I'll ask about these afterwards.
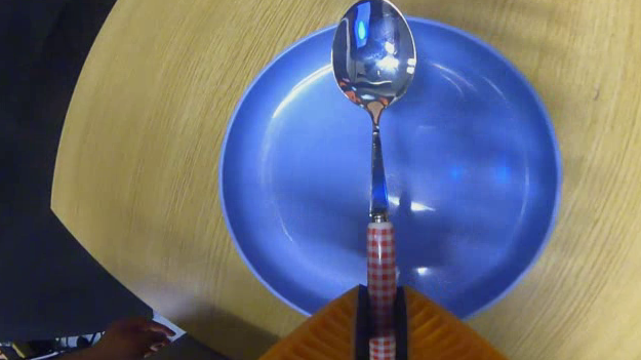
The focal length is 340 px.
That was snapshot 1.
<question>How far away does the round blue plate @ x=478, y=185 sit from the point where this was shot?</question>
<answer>18.3 centimeters</answer>
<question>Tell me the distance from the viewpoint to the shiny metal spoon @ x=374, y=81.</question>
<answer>13.9 centimeters</answer>
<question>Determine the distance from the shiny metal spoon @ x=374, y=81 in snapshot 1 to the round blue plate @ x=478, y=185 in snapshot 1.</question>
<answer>9.8 centimeters</answer>
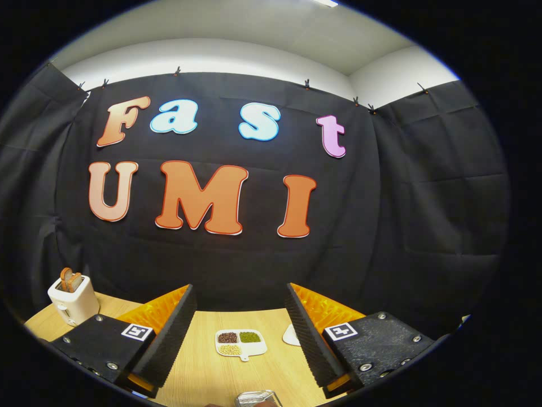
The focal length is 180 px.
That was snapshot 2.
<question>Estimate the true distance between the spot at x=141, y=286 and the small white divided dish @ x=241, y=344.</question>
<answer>54.7 centimeters</answer>
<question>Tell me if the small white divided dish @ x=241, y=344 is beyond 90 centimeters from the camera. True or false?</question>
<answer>False</answer>
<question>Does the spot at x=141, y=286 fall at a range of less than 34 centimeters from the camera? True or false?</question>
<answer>False</answer>
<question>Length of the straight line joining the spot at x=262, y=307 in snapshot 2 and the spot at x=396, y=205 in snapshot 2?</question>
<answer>90.5 centimeters</answer>
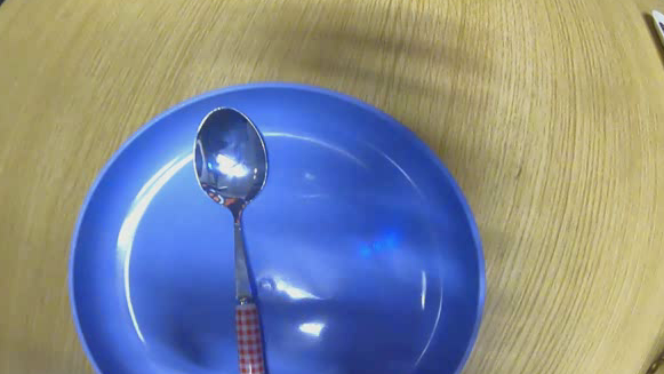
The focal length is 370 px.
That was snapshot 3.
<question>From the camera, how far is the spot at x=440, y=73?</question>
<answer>21.1 centimeters</answer>
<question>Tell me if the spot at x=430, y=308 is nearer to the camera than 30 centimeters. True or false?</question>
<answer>True</answer>
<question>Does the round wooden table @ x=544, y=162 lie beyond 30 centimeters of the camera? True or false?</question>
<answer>False</answer>
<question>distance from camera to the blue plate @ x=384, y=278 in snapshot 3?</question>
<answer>17.6 centimeters</answer>
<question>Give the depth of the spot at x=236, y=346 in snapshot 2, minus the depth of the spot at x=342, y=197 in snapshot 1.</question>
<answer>17.0 centimeters</answer>
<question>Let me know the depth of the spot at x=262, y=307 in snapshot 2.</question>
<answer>74.3 centimeters</answer>
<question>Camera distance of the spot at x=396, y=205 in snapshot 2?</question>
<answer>83.9 centimeters</answer>
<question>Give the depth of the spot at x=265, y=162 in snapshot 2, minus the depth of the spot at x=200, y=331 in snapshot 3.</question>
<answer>58.4 centimeters</answer>
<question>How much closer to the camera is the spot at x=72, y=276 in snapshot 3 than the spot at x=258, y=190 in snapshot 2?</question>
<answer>59.0 centimeters</answer>
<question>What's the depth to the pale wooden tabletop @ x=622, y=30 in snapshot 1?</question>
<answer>14.7 centimeters</answer>
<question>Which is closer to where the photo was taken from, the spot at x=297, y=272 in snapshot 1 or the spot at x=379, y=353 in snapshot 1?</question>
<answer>The spot at x=379, y=353 in snapshot 1</answer>
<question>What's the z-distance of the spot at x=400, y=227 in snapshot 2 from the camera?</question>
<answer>79.9 centimeters</answer>
